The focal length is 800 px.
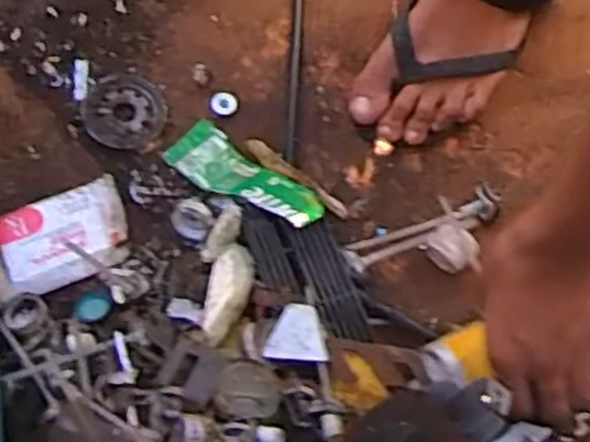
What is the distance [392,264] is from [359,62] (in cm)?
18.3

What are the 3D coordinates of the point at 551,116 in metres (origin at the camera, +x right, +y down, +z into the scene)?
(0.214, -0.087, 0.665)

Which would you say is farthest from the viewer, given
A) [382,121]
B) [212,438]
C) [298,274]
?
[382,121]

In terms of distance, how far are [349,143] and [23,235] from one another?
264 mm

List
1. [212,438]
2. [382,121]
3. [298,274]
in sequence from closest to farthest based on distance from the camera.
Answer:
[212,438], [298,274], [382,121]

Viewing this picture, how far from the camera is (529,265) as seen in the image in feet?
1.535

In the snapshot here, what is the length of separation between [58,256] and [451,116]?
0.322 m

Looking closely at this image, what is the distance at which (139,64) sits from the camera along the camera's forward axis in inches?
25.93

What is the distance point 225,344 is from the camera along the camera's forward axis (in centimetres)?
53.5

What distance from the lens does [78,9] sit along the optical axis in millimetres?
671

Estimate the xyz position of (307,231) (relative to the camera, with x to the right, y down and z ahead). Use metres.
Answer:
(0.010, 0.008, 0.593)

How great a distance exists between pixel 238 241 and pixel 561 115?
29.7 centimetres

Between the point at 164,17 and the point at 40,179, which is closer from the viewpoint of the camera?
the point at 40,179

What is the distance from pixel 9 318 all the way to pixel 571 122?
470 mm

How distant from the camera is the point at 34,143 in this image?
0.624m

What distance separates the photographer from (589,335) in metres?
0.480

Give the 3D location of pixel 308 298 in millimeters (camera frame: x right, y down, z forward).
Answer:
(10, 55, 564)

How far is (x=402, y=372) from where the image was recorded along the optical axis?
55.0 cm

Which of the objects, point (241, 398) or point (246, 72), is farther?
point (246, 72)

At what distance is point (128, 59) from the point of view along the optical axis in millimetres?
664

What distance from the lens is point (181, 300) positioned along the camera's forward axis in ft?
1.825

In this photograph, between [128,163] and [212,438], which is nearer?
[212,438]

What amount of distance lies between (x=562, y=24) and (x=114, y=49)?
1.264 ft
